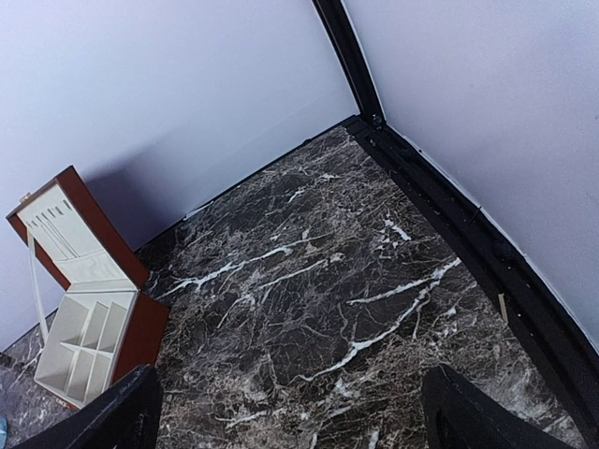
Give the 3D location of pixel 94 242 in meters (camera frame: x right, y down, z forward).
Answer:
(-0.243, 0.022, 0.348)

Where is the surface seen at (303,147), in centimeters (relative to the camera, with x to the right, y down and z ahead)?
(2.0, -12.2, 49.2)

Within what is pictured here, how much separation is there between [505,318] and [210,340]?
31.1 cm

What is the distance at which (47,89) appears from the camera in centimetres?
33.6

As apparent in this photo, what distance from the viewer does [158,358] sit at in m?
0.364

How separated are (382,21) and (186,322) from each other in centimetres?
43.6

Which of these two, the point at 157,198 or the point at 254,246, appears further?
the point at 157,198

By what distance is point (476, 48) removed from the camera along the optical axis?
197 millimetres

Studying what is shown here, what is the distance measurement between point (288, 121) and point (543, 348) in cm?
45.5

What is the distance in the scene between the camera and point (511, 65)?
17.3 cm

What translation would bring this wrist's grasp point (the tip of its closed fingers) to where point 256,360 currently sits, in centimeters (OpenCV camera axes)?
(-3.5, 8.7, 21.5)

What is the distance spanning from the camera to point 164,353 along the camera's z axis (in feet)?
1.202

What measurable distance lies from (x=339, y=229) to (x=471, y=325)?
0.182 meters

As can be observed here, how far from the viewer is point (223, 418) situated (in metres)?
0.281

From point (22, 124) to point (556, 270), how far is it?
0.699m

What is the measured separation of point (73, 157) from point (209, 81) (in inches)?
9.62

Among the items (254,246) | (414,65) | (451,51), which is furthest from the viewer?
(254,246)

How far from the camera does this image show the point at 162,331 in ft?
1.261

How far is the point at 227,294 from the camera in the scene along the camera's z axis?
1.244 feet

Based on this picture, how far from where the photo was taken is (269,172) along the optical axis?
1.609ft

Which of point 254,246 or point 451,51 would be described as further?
point 254,246

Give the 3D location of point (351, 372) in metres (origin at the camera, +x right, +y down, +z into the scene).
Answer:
(0.054, 0.131, 0.261)

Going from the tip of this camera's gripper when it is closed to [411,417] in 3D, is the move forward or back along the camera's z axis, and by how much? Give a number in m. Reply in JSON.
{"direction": "forward", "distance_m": 0.120}

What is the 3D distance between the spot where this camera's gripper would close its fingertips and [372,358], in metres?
0.193

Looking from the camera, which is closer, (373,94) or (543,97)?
(543,97)

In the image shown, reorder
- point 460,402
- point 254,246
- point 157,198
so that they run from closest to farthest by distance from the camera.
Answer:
point 460,402
point 254,246
point 157,198

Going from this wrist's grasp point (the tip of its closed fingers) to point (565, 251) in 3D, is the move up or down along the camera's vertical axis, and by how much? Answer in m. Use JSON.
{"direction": "up", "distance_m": 0.029}
